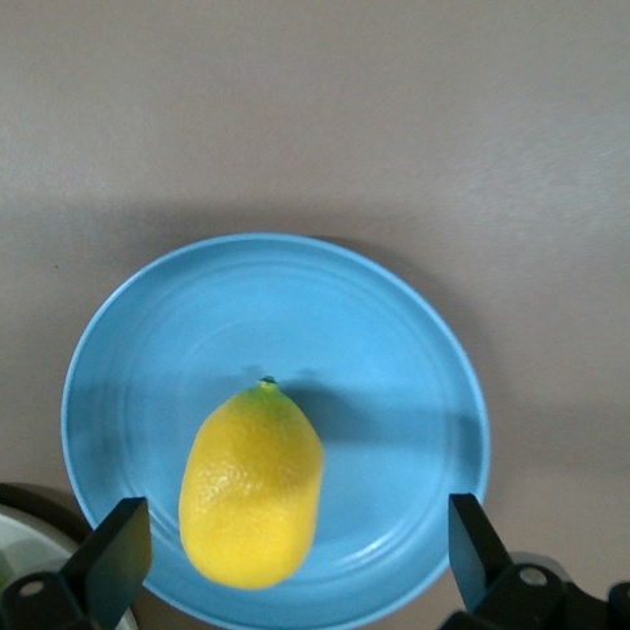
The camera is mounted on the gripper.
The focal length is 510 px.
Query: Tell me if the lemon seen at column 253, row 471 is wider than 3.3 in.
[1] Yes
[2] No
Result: [2] No
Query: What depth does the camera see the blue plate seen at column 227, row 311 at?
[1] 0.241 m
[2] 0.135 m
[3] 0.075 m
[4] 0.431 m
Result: [1] 0.241 m
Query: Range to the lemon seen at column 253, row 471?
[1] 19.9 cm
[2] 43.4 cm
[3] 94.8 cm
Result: [1] 19.9 cm
